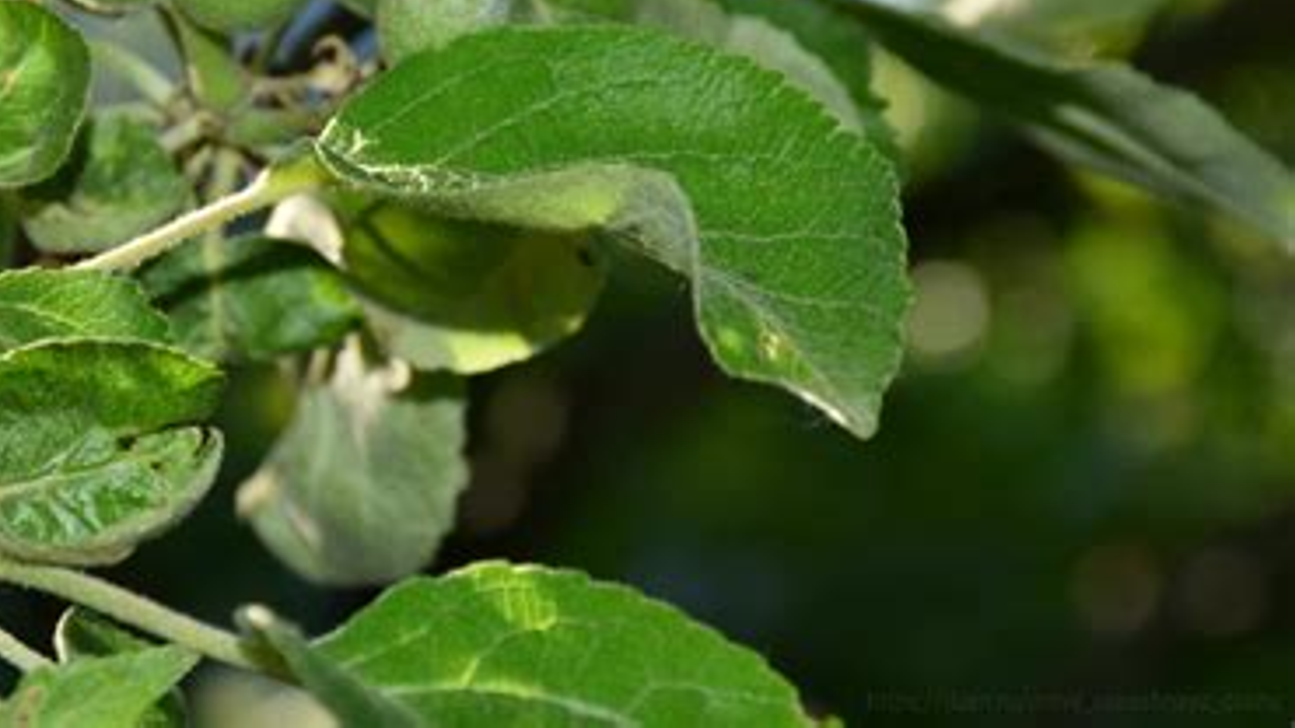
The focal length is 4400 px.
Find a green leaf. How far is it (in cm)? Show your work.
Position in the image: (663, 183)
Endpoints: (390, 71), (901, 295)
Size in pixels = √((901 − 390)² + (295 − 71)²) = 558 px
Actual size ≈ 5.4 cm
Depth = focal length × actual size ÷ size in pixels = 4400 × 5.4 ÷ 558 = 42.6 cm
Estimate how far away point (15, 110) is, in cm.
45.3
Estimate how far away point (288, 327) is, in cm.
50.5
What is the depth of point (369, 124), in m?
0.429
